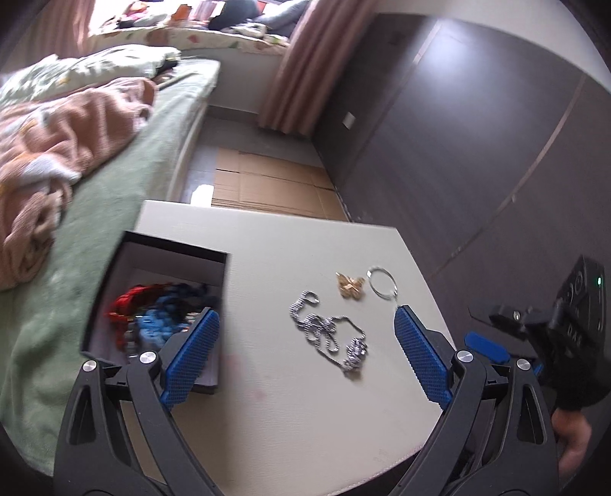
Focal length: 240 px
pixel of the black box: 114,275
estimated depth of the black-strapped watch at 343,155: Not visible
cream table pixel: 290,411
